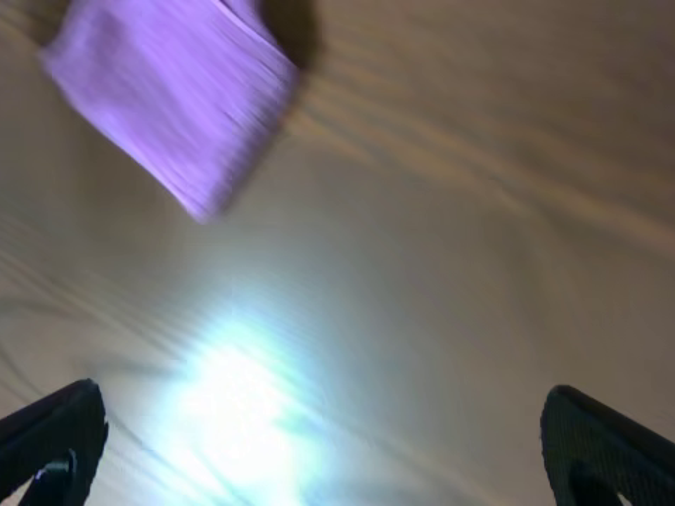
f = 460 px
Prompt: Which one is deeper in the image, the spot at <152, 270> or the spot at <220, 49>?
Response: the spot at <152, 270>

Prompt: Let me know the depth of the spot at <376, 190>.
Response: 29.7 cm

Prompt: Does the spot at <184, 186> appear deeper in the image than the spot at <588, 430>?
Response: yes

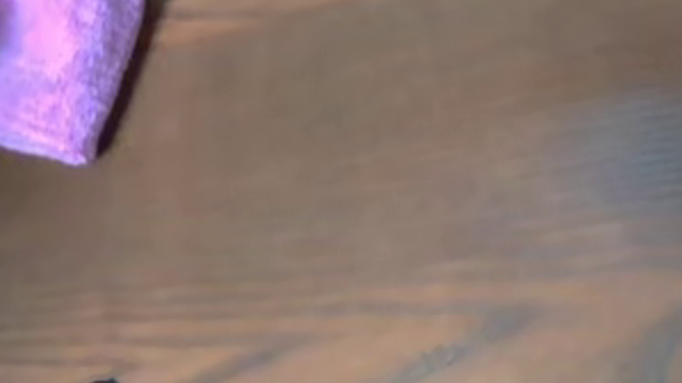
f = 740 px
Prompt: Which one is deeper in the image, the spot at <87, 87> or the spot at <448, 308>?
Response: the spot at <87, 87>

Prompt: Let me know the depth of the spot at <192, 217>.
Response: 39.5 cm

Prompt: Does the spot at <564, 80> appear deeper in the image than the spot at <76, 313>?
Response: no

